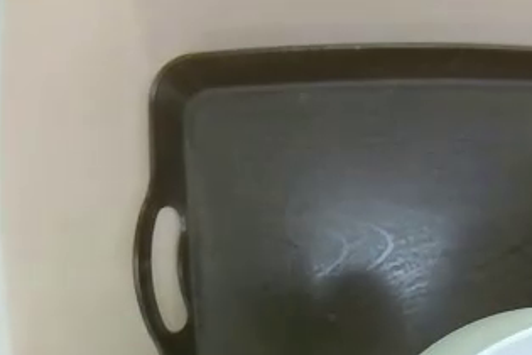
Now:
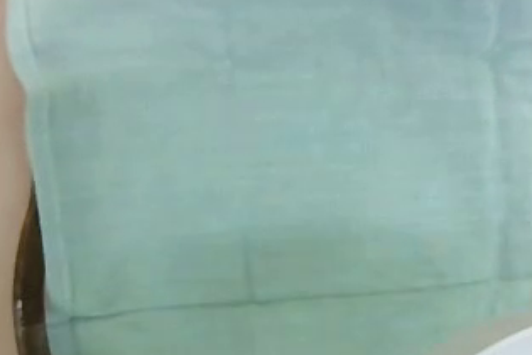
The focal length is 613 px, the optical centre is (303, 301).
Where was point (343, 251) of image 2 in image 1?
[305, 230]
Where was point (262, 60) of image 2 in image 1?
[253, 115]
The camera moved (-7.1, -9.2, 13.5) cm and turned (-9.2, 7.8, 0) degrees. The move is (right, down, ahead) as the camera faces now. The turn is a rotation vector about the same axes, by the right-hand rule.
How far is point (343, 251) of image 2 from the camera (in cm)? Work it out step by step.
In image 1: (305, 230)
Lens distortion: small
With the camera's turn undone = (305, 230) rotated by (9.2, -7.8, 0) degrees = (220, 126)
Shift in y = 126 - 251 = -125 px
Pixels from centre = 126 - 301 = -175 px
Depth = (focal length × move down - pixels from centre × move ahead) / shift = (613 × (-9.2) - (-175) × 13.5) / (-125) = (-5639.6 - (-2362.5)) / (-125) = -3277.1 / (-125) = 26.2 cm
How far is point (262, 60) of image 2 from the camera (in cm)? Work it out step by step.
In image 1: (253, 115)
Lens distortion: too large to triangulate
Estimated depth ≈ 23.8 cm
